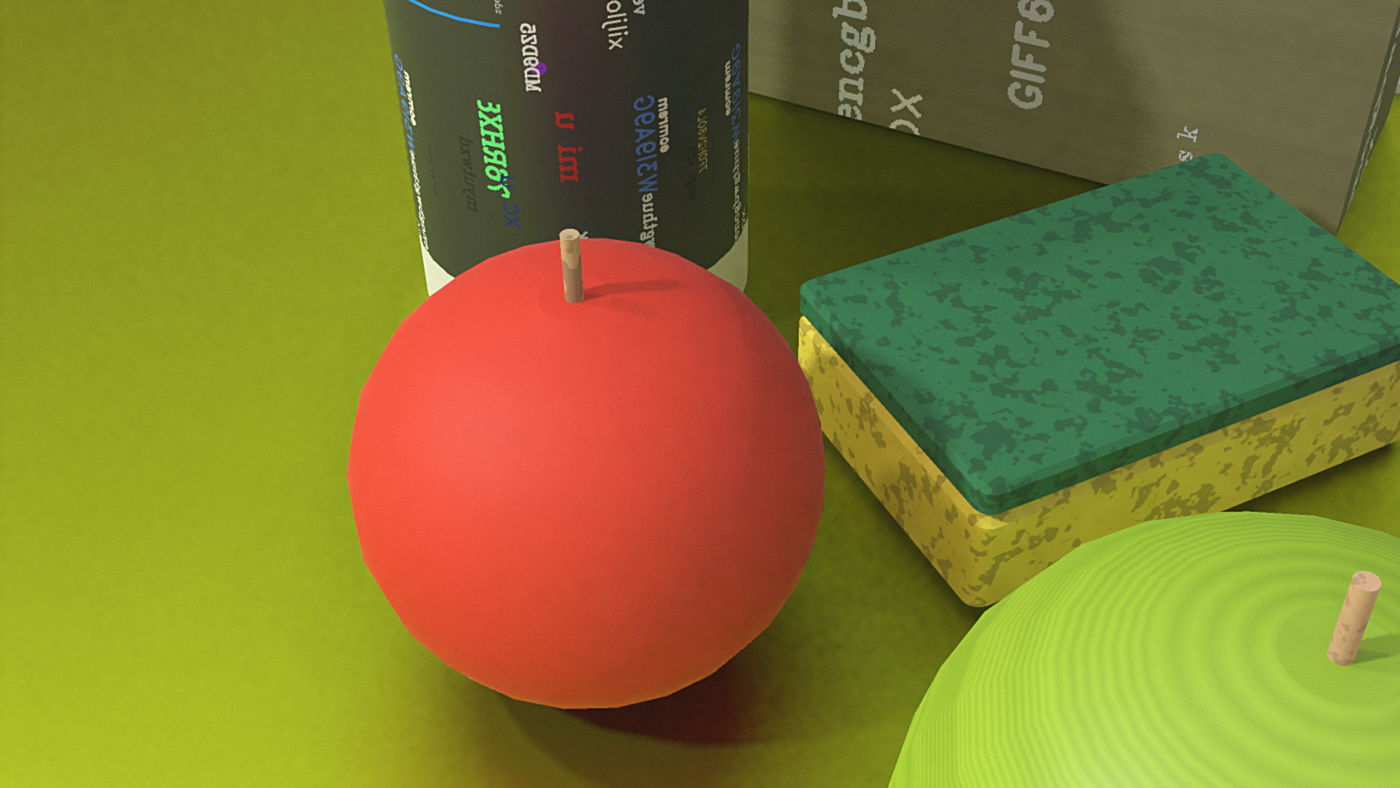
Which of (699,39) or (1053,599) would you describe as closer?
(1053,599)

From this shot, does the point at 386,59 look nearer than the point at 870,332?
No

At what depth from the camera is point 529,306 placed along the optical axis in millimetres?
222

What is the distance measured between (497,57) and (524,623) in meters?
0.099

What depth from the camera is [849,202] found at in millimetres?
349

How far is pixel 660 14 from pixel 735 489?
3.50 inches

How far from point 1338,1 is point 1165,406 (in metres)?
0.098

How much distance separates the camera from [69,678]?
0.256 m

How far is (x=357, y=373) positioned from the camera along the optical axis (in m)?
0.310

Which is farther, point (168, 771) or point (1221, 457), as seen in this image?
point (1221, 457)

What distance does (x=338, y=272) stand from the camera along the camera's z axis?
0.334 metres

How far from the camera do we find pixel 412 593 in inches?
8.76

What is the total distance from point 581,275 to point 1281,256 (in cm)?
13.3

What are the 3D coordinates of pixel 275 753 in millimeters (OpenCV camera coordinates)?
(-62, 52, 245)

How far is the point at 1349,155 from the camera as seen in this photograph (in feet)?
1.056

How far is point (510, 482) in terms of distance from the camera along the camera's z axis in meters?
0.211

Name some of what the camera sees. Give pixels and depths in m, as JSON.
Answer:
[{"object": "sponge", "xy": [1100, 368], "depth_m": 0.265}]

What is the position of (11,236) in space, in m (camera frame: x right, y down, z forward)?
(-0.141, -0.032, 0.345)
